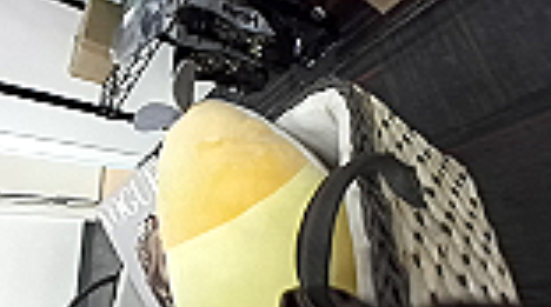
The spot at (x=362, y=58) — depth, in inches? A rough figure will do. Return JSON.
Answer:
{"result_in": 37}
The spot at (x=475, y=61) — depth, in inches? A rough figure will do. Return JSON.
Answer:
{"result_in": 27}
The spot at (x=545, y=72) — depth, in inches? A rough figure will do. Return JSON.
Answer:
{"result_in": 24}
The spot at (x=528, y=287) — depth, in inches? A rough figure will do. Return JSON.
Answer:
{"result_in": 22}
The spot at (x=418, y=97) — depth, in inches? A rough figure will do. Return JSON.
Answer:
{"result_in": 31}
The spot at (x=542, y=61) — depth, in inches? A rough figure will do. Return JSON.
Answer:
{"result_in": 24}
